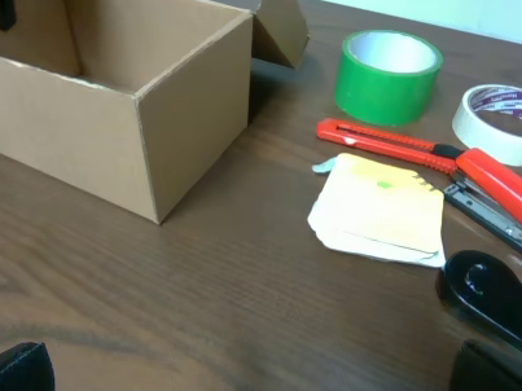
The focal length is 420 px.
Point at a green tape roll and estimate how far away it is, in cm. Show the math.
Location: (389, 93)
Edges: (340, 70), (432, 85)
Apparent size = √((432 - 340)² + (85 - 70)²) = 93 px
Actual size ≈ 7.9 cm
Depth = focal length · actual size / apparent size = 420 · 7.9 / 93 = 35.7 cm
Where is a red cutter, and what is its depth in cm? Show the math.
Location: (490, 193)
Edges: (452, 203), (483, 151)
Apparent size = √((483 - 452)² + (203 - 151)²) = 61 px
Actual size ≈ 4.1 cm
Depth = focal length · actual size / apparent size = 420 · 4.1 / 61 = 28.2 cm
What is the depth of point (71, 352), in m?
0.227
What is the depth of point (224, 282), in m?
0.261
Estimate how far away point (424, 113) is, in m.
0.394
